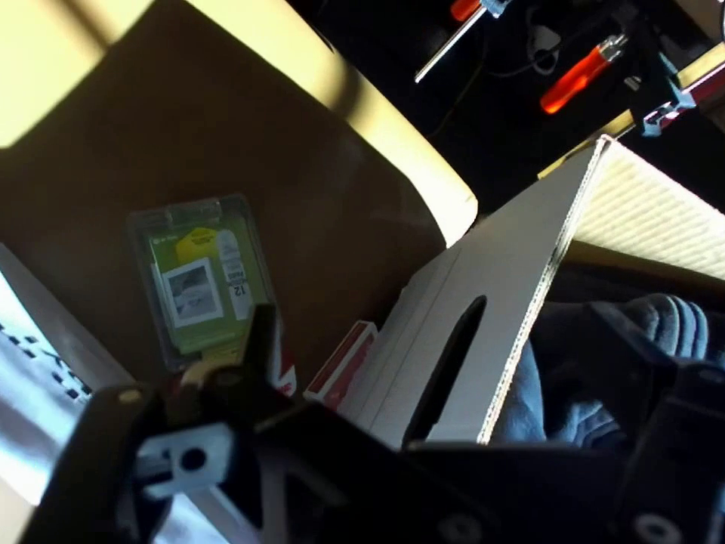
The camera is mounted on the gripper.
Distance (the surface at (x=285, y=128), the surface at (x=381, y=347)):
225 millimeters
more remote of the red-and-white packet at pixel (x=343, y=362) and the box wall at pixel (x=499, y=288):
The red-and-white packet
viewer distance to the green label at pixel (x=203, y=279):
424 millimeters
